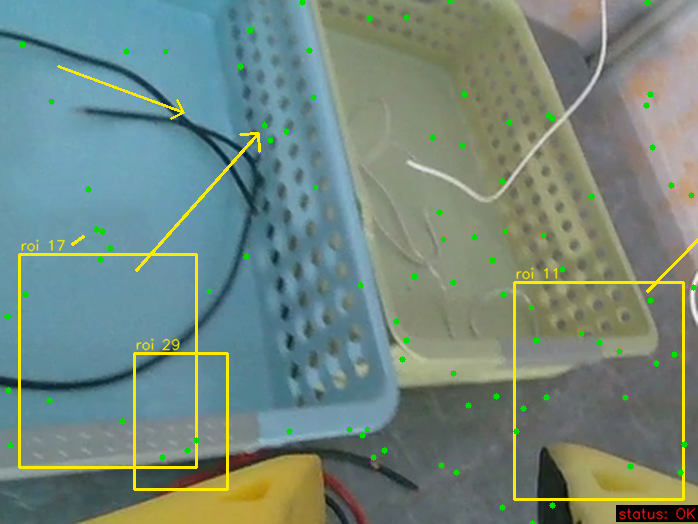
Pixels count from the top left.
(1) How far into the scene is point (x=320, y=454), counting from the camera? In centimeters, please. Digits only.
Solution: 35.2
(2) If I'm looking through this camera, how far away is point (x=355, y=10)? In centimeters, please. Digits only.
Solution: 49.9
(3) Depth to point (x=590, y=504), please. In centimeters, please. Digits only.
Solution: 7.2
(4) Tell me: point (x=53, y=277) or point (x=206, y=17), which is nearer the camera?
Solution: point (x=53, y=277)
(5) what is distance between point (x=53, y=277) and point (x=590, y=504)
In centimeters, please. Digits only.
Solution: 28.8
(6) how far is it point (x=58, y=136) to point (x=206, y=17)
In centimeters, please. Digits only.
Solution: 13.8
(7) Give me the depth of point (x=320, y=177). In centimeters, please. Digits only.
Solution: 33.9
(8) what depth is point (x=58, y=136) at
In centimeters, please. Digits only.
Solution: 34.9
